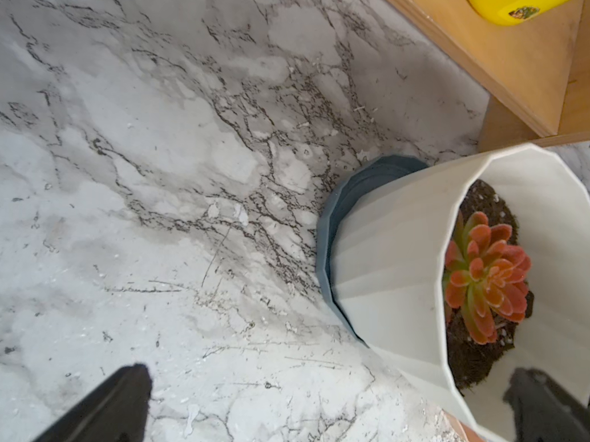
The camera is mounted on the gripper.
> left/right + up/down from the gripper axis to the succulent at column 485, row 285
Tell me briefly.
It's 3.1 inches to the right and 2.0 inches down.
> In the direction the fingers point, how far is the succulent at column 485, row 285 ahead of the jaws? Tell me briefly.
3.5 inches along the approach axis.
